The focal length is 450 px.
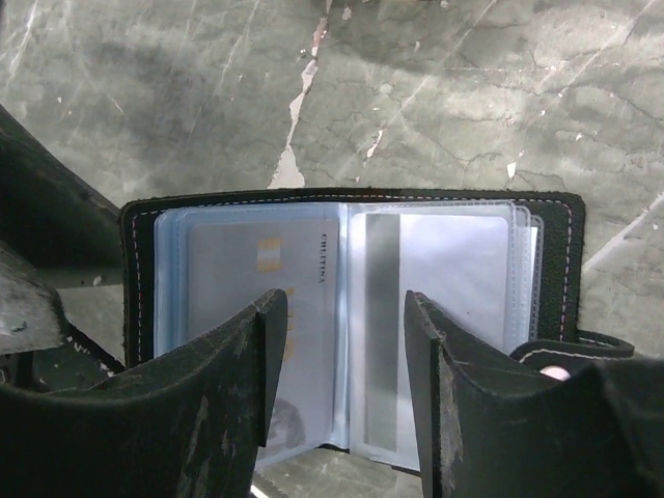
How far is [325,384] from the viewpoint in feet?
0.559

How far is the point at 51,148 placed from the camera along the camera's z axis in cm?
25.9

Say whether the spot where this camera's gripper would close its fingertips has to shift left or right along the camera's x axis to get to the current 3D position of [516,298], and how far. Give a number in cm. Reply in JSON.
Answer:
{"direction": "right", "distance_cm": 5.4}

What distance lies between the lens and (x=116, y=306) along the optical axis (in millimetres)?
245

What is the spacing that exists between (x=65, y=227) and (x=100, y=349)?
144mm

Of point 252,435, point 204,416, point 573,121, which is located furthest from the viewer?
point 573,121

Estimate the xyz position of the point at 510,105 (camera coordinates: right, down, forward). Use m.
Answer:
(0.056, -0.045, 0.137)

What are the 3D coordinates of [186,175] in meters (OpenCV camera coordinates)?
(-0.066, -0.033, 0.209)

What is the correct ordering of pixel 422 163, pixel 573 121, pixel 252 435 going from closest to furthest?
pixel 252 435
pixel 573 121
pixel 422 163

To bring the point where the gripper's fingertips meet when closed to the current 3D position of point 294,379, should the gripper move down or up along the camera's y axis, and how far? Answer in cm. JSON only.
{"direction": "down", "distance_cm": 2.9}

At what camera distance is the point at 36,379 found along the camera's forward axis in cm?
29.0

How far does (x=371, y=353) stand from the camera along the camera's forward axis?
164 millimetres

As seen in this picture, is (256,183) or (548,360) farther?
(256,183)

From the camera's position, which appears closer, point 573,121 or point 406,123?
point 573,121

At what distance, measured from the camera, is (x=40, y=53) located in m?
0.254

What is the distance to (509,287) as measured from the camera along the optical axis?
140 mm

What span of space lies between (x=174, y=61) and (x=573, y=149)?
0.558ft

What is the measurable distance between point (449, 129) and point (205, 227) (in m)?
0.084

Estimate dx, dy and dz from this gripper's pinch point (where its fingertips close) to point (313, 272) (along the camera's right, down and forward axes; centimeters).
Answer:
(-1.1, -1.0, 1.2)

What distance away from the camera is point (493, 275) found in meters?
0.142

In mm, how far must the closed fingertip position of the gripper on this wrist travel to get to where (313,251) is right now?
23

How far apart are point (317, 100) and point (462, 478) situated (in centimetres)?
14.1

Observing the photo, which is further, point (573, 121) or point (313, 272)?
point (313, 272)

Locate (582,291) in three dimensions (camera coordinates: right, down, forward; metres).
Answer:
(0.076, 0.013, 0.132)

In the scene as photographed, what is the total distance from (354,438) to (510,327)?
0.247 feet

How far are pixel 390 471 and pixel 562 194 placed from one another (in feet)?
0.394

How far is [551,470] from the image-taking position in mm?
42
